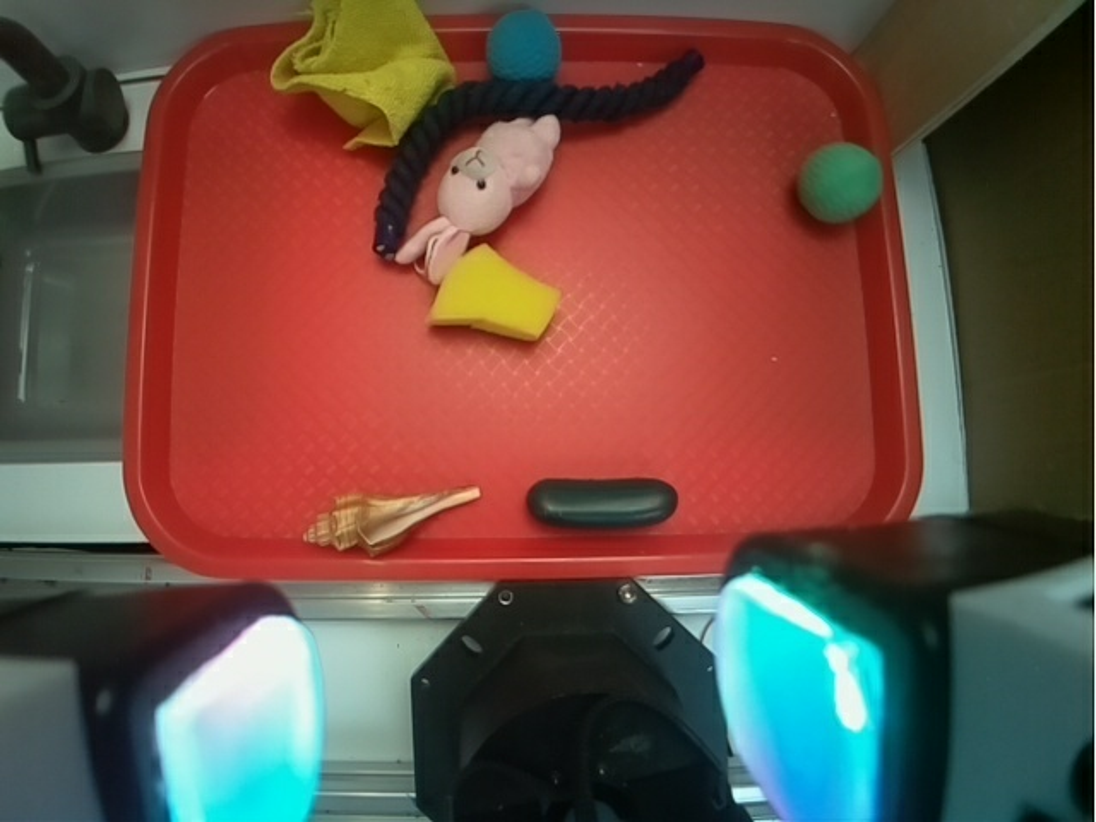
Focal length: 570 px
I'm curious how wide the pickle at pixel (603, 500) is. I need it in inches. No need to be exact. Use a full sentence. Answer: The span of the pickle at pixel (603, 500) from edge to edge is 1 in.
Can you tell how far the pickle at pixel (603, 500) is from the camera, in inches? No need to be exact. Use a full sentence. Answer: From the viewpoint of this photo, the pickle at pixel (603, 500) is 11 in away.
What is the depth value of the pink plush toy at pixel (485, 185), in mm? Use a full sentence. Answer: Along the camera's viewing axis, the pink plush toy at pixel (485, 185) is 271 mm out.
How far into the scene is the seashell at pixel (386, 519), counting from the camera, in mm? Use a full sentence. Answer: The seashell at pixel (386, 519) lies at roughly 269 mm from the camera.
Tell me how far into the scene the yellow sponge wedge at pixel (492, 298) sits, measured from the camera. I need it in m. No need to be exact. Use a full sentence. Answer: The camera is separated from the yellow sponge wedge at pixel (492, 298) by 0.28 m.
